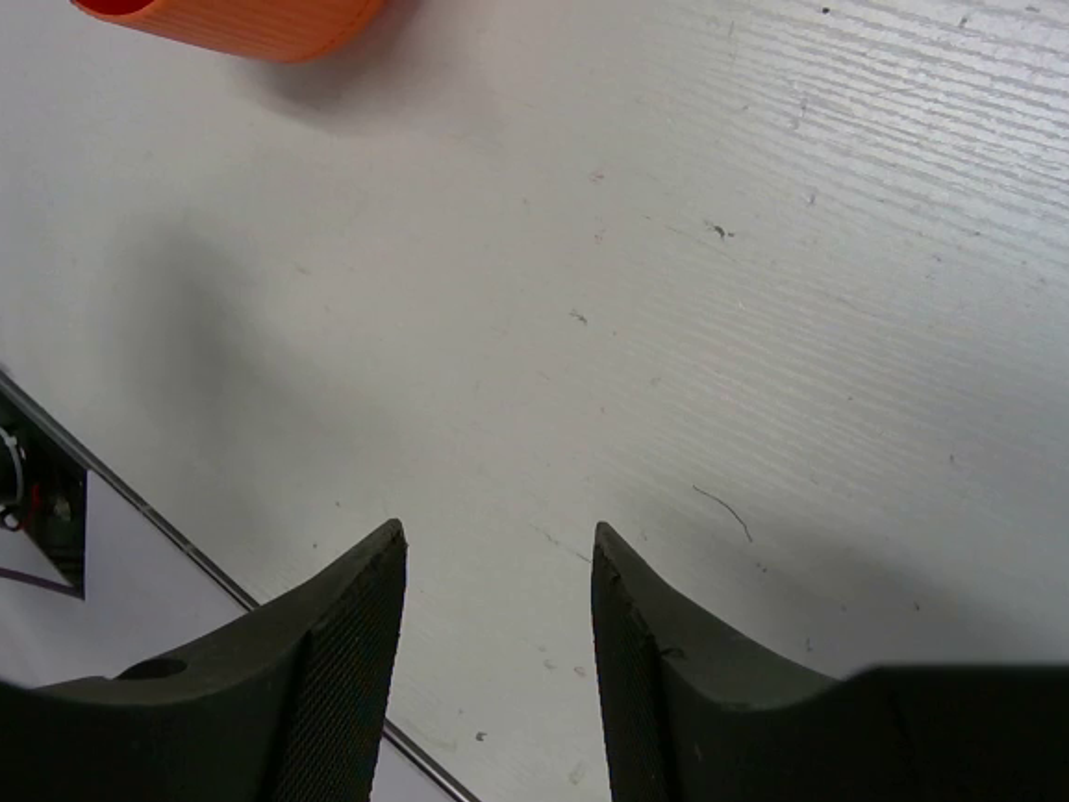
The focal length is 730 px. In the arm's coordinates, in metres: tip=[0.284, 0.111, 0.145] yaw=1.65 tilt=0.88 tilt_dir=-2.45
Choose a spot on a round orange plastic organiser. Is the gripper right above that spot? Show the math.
Round orange plastic organiser: pixel (262, 28)
Going straight down, the gripper lands at: (725, 439)
Gap right in the image ≈ -0.164 m
Gap up in the image ≈ 0.147 m
Image right, in the arm's axes = (cos(yaw), sin(yaw)) = (cos(1.65), sin(1.65)) = (-0.079, 0.997)
Image up, in the arm's axes = (-sin(yaw), cos(yaw)) = (-0.997, -0.079)
Move = gap right * image right + gap up * image up = -0.164 * (-0.079, 0.997) + 0.147 * (-0.997, -0.079) = (-0.134, -0.175) m
Target = tip + move = (0.284, 0.111) + (-0.134, -0.175) = (0.150, -0.064) m
Length of the move = sqrt((-0.134)^2 + (-0.175)^2) = 0.220 m
Lined up (within 0.02 m)? 0.220 >= 0.02, so no
